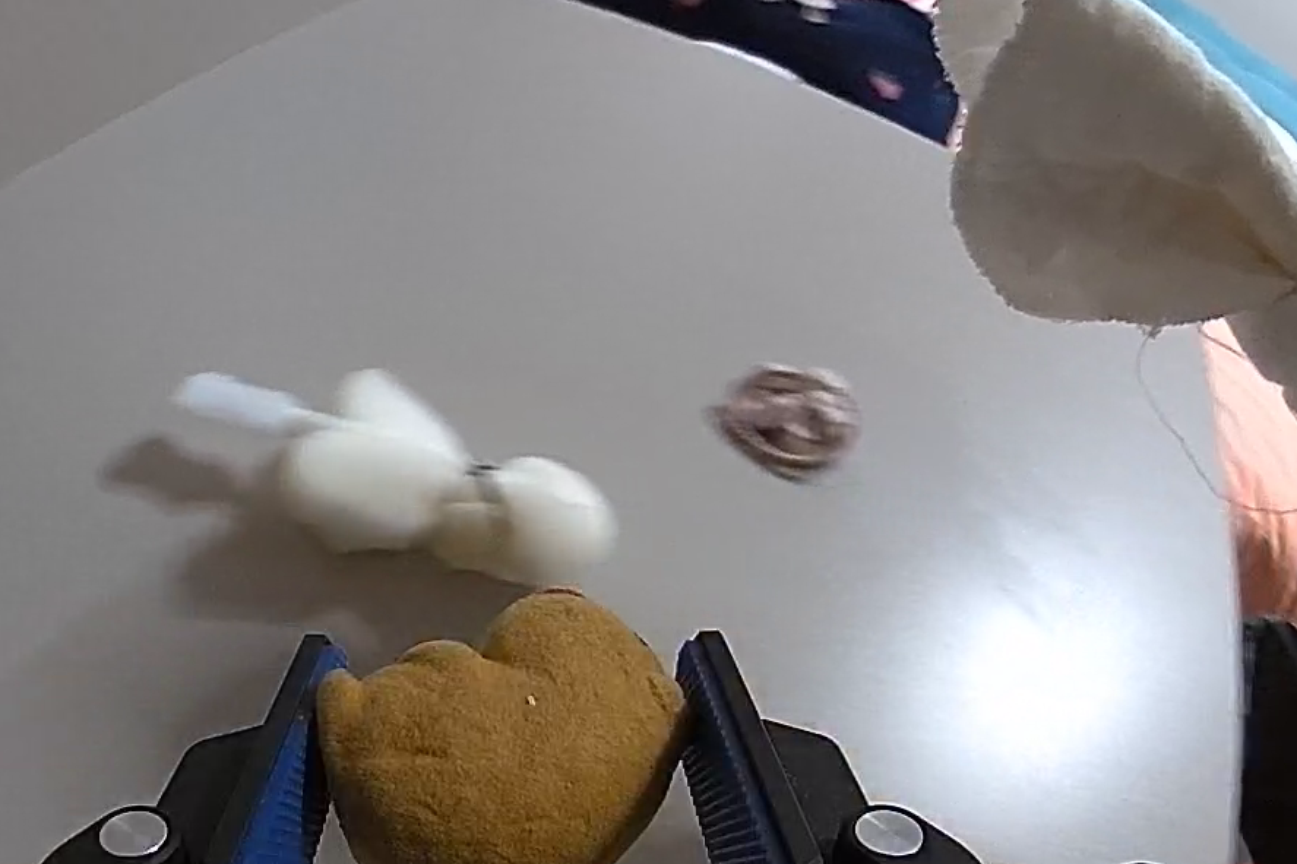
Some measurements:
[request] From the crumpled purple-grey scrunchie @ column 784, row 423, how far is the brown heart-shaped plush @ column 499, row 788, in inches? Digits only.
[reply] 7.8
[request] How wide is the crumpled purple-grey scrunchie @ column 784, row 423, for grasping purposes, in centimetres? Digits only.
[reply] 4.0
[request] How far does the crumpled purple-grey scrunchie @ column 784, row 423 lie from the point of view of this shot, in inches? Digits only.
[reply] 10.4
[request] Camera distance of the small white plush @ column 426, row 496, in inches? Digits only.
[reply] 8.3
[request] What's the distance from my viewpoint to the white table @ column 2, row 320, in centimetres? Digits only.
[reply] 26.6
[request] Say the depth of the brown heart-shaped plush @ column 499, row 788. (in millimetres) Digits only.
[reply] 92
